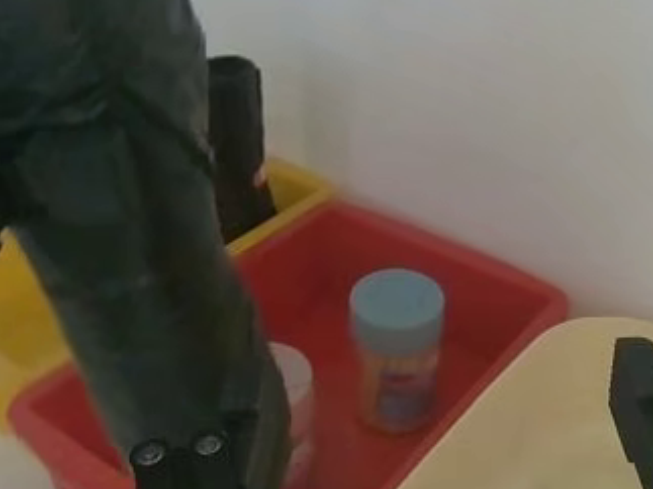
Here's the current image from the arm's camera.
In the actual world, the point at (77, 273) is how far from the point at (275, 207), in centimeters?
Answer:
36.8 cm
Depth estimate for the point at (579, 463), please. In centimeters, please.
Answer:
42.1 cm
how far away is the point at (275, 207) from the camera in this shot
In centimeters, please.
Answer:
54.8 cm
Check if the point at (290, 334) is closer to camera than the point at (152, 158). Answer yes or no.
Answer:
no
